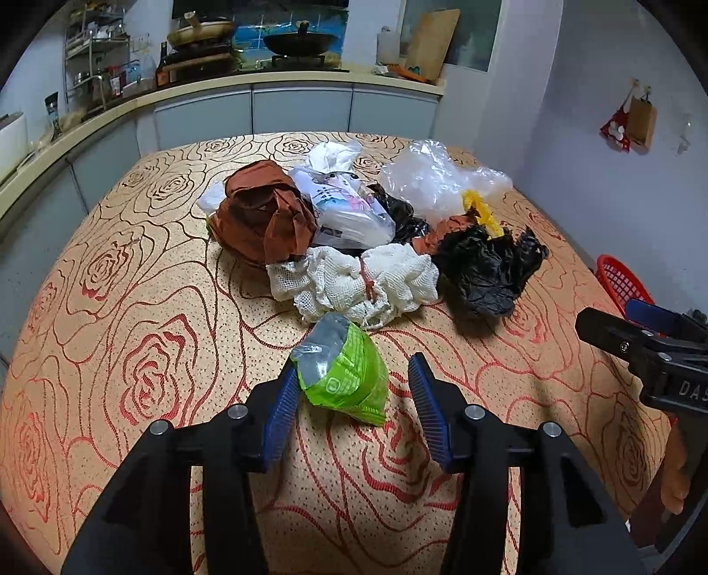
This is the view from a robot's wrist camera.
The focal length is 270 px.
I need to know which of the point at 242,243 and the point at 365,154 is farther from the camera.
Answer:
The point at 365,154 is more distant.
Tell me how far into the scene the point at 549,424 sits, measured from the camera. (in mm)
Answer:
Depth: 62 millimetres.
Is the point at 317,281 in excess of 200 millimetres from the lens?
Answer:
nope
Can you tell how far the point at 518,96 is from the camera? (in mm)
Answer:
Its depth is about 661 millimetres.
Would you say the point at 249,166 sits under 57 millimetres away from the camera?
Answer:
nope
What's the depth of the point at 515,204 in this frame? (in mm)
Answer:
Its depth is about 332 millimetres.
